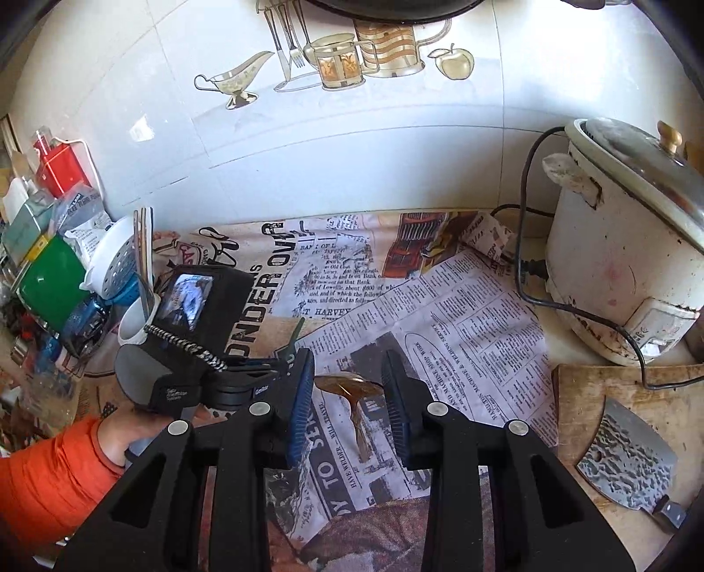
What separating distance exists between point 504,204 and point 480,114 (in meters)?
0.134

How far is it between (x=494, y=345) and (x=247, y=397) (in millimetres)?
249

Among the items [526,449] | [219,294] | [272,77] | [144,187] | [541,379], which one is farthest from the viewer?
[144,187]

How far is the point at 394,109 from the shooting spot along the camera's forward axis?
0.903 ft

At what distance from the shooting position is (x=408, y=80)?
24.2 cm

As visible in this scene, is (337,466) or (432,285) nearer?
(337,466)

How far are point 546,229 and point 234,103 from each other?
483mm

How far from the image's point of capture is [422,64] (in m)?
0.221

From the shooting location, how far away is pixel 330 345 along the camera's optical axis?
1.027 ft

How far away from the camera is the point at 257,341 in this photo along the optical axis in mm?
340

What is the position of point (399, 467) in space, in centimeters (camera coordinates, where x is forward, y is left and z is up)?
(20.8, -5.1, -16.2)

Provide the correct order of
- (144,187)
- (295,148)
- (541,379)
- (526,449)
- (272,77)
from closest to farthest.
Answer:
(526,449) < (541,379) < (272,77) < (295,148) < (144,187)

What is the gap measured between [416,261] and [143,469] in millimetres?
371

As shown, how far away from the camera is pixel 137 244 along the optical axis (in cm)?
28.3

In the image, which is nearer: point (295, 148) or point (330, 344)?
point (330, 344)

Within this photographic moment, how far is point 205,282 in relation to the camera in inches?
7.12

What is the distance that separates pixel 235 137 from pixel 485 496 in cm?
52.8

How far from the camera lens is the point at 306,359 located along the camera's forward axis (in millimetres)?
110

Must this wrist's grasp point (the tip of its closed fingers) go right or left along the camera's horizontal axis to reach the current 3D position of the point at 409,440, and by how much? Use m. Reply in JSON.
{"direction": "right", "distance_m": 0.018}

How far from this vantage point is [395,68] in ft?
0.763

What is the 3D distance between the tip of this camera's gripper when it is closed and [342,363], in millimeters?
169

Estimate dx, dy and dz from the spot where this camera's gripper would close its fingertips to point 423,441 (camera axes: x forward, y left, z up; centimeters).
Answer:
(-6.3, -2.1, -0.7)

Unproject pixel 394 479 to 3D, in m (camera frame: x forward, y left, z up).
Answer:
(0.200, -0.046, -0.172)

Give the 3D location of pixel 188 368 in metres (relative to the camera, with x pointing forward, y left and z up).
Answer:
(0.142, 0.096, -0.048)

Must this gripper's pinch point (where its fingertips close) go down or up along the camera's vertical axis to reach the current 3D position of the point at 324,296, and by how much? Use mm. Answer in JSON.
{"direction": "up", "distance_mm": 28}

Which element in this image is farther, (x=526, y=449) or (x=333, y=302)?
(x=333, y=302)

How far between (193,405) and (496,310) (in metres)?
0.320
